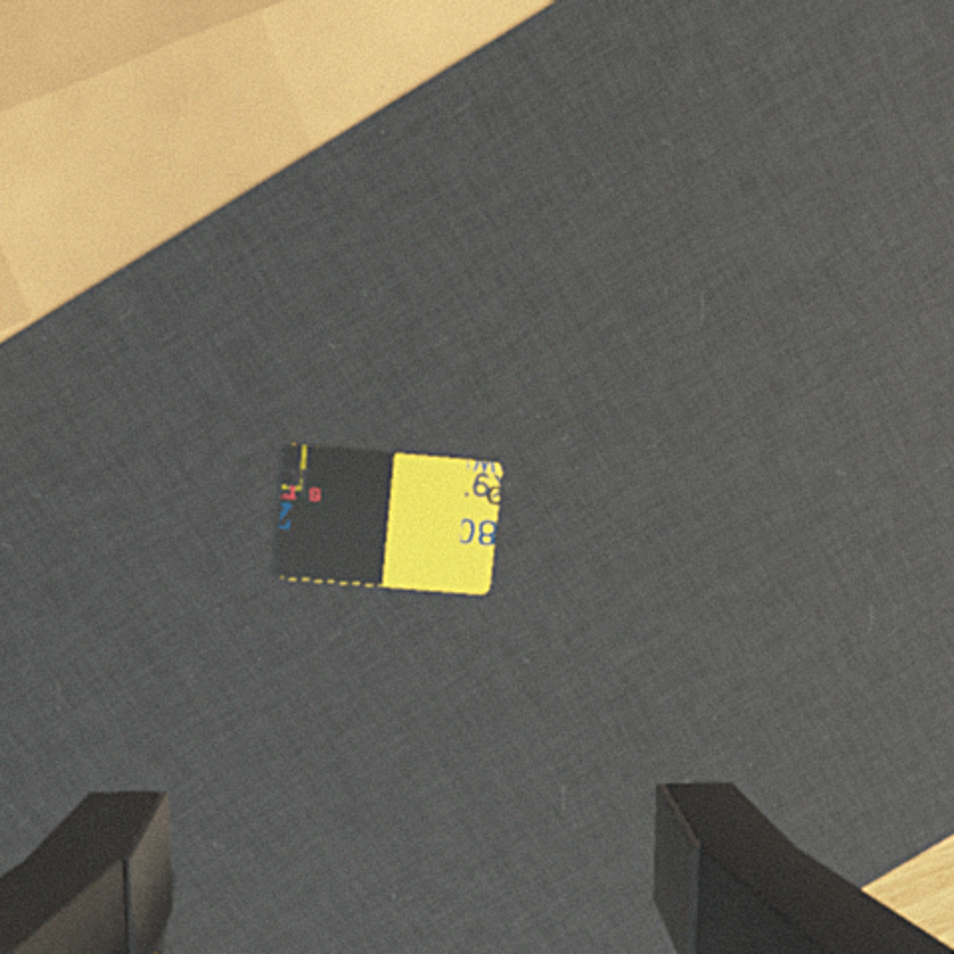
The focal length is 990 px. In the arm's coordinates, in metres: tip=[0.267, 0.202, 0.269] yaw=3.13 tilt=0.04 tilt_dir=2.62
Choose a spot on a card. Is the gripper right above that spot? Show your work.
Card: pixel (388, 519)
Where the gripper would land: (385, 489)
Gap right in the image ≈ 0.001 m
Gap up in the image ≈ -0.012 m
Image right, in the arm's axes = (cos(yaw), sin(yaw)) = (cos(3.13), sin(3.13)) = (-1.000, 0.012)
Image up, in the arm's axes = (-sin(yaw), cos(yaw)) = (-0.012, -1.000)
Move = gap right × image right + gap up × image up = 0.001 × (-1.000, 0.012) + (-0.012) × (-0.012, -1.000) = (-0.001, 0.012) m
New position = tip + move = (0.267, 0.202) + (-0.001, 0.012) = (0.266, 0.214) m
Distance to move = √((-0.001)² + 0.012²) = 0.012 m
Lined up (within 0.02 m)? 0.012 < 0.02, so yes
